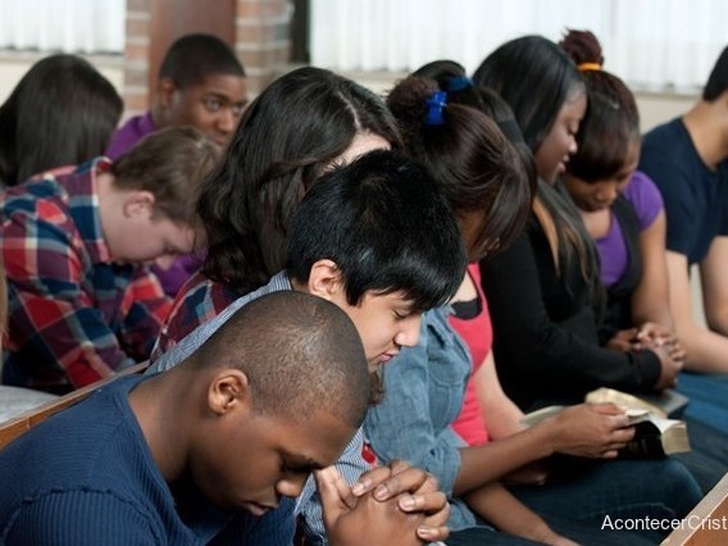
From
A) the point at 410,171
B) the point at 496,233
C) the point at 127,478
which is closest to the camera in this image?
the point at 127,478

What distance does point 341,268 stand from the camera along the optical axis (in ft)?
7.16

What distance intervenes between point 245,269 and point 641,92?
11.7ft

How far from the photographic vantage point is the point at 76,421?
185 cm

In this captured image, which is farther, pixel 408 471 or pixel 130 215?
pixel 130 215

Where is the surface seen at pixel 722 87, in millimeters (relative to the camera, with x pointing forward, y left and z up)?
(4330, -996, 515)

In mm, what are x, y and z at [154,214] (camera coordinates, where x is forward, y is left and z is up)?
(3537, 479, 133)

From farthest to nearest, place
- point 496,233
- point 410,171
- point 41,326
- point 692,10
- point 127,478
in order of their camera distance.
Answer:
1. point 692,10
2. point 41,326
3. point 496,233
4. point 410,171
5. point 127,478

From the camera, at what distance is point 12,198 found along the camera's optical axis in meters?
3.50

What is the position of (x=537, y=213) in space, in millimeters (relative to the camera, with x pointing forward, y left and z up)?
(3382, -378, 130)

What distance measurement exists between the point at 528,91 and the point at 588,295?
0.50 metres

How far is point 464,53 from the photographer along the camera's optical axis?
593 cm

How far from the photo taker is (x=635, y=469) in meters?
3.10

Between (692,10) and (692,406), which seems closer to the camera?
(692,406)

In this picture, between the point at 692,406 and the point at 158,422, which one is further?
the point at 692,406

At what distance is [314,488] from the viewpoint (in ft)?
7.55

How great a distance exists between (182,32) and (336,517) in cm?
389

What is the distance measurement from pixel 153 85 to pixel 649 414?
3151 millimetres

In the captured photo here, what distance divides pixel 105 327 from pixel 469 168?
1.12 meters

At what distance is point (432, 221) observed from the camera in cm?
223

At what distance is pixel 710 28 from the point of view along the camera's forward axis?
18.7 feet

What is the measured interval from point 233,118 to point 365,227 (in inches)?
107

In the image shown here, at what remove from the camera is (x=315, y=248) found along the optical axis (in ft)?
7.26
